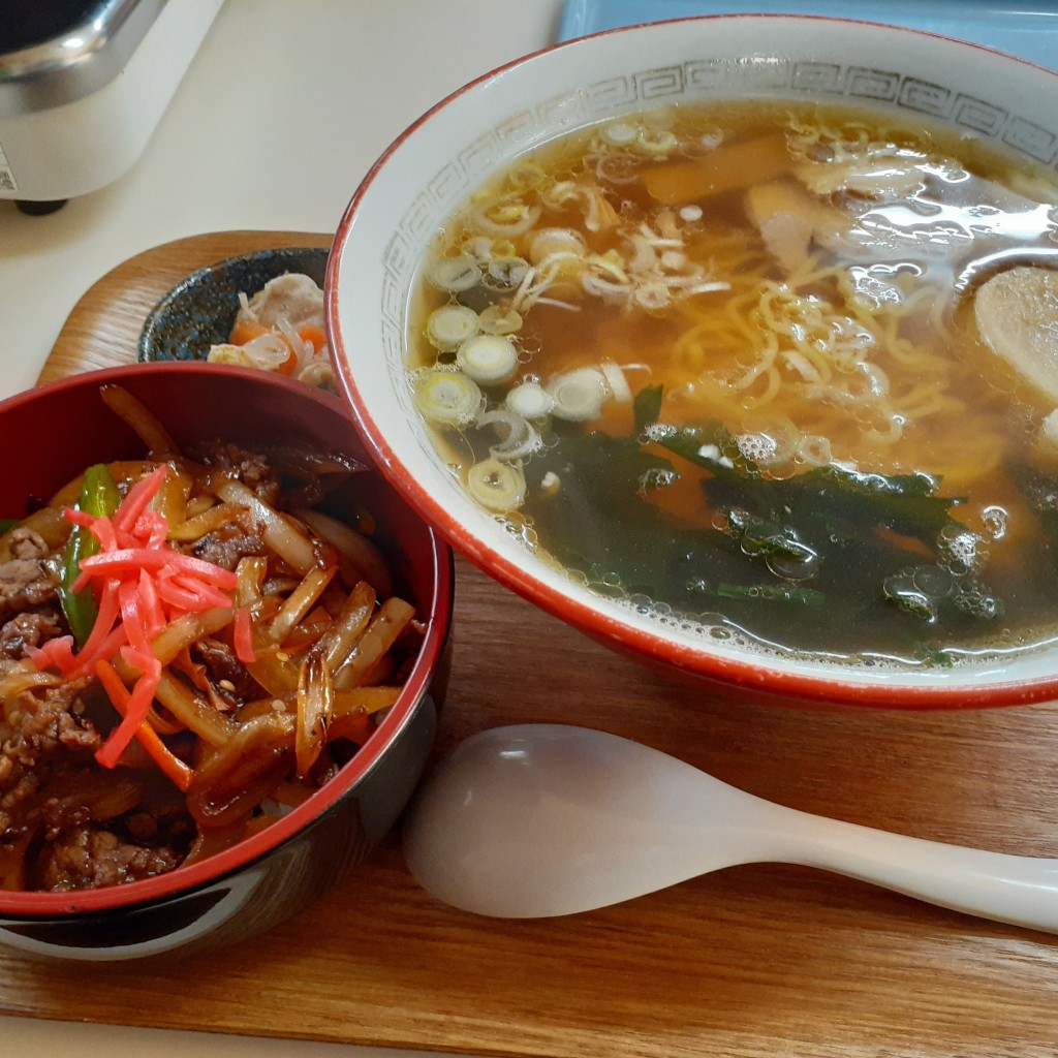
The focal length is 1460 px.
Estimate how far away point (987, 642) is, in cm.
32.2
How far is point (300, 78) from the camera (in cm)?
57.2
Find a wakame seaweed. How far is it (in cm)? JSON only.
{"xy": [755, 535], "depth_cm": 34.1}
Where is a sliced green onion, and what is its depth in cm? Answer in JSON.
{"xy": [447, 397], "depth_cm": 35.6}
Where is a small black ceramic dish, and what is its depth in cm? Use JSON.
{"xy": [217, 302], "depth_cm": 42.9}
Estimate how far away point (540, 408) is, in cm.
36.4
